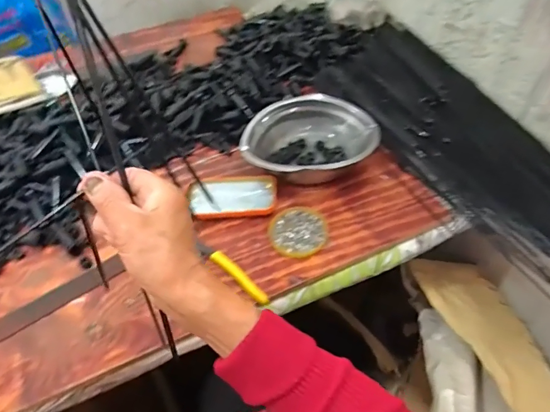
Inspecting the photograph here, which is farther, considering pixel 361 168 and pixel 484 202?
pixel 361 168

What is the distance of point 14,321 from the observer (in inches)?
21.20

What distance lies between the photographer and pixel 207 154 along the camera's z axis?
75.3cm

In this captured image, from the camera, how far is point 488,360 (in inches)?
24.53

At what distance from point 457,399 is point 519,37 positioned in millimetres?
582

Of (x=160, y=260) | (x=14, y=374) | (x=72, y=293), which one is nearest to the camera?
(x=160, y=260)

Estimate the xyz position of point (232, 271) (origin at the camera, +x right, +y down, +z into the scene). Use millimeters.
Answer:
(-59, 90, 558)

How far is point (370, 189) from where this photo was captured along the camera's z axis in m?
0.666

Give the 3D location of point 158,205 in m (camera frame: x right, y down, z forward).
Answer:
(-0.088, 0.000, 0.308)

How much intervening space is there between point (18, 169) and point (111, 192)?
458 mm

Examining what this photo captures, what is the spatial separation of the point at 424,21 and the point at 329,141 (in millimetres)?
346

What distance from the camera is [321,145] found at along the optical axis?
734 mm

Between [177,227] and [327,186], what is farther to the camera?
[327,186]

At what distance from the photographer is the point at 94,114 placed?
2.457ft

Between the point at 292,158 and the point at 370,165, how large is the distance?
0.137m

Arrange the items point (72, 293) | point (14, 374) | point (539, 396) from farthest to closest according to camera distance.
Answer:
point (539, 396) > point (72, 293) > point (14, 374)

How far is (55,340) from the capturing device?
524 mm

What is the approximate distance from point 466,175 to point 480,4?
0.324m

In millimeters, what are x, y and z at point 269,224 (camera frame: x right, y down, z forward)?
(-8, 27, 613)

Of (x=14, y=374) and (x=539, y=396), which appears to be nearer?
(x=14, y=374)

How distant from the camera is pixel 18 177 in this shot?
66.0cm

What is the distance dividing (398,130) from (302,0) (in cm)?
65.7

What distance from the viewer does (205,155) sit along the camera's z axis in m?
0.752
